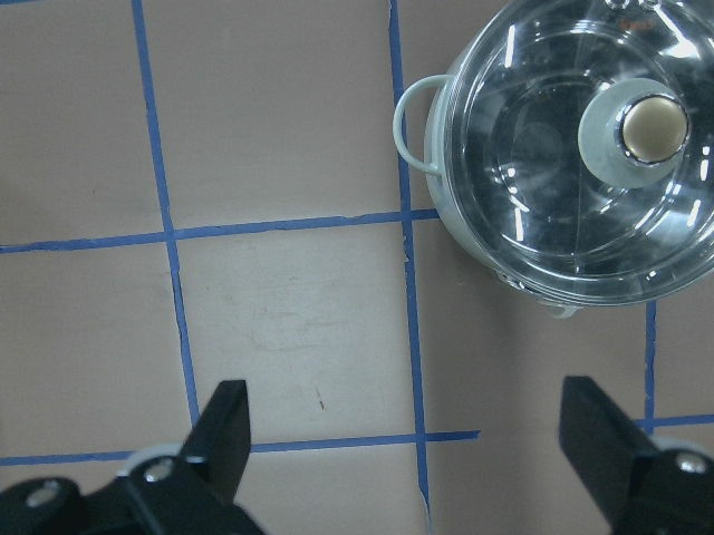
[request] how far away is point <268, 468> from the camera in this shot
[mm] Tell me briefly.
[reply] The distance between the lens and point <268, 468> is 566 mm.
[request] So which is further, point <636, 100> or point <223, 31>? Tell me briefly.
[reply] Of point <636, 100> and point <223, 31>, the camera is farther from point <223, 31>.
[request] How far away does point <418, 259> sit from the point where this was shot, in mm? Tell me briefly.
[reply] The estimated depth of point <418, 259> from the camera is 522 mm.
